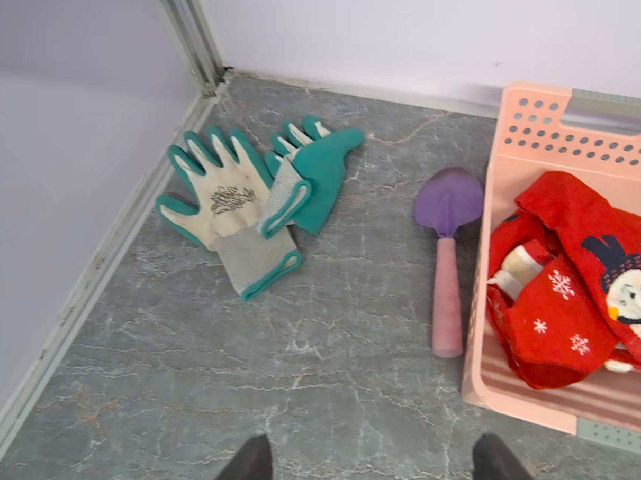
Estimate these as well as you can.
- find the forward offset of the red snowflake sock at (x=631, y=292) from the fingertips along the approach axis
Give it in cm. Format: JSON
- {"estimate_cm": 20}
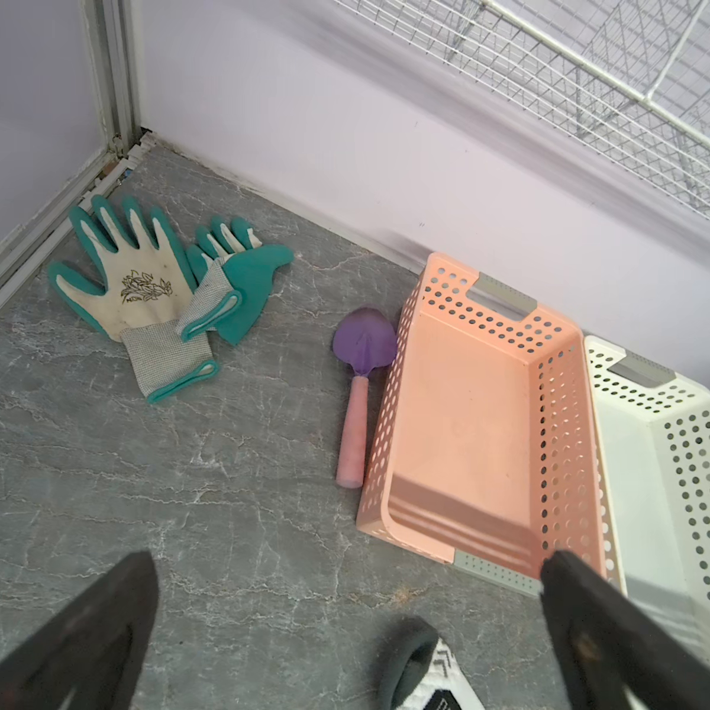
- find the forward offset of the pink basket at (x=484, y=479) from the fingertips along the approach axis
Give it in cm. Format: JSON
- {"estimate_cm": 27}
